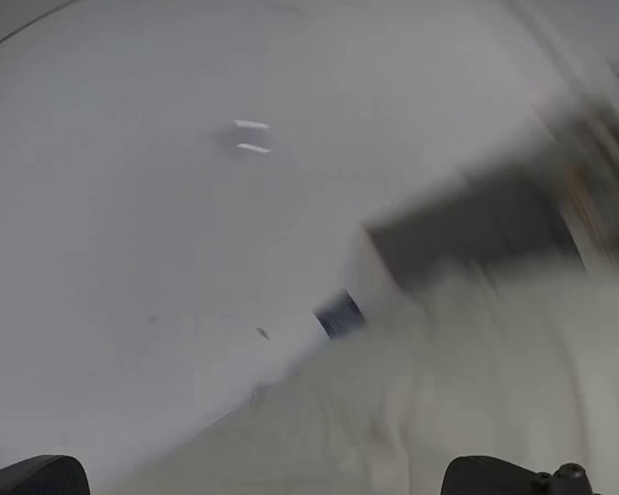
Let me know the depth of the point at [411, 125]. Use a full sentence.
The distance from the camera to the point at [411, 125] is 164.5 centimeters.
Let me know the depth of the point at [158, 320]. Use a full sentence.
The distance from the camera to the point at [158, 320] is 108.3 centimeters.
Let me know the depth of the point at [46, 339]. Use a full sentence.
The distance from the camera to the point at [46, 339] is 92.4 centimeters.
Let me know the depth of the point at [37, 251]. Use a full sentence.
The distance from the camera to the point at [37, 251] is 99.3 centimeters.
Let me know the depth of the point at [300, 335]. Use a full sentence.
The distance from the camera to the point at [300, 335] is 122.7 centimeters.
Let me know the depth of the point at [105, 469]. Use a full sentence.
The distance from the camera to the point at [105, 469] is 85.9 centimeters.
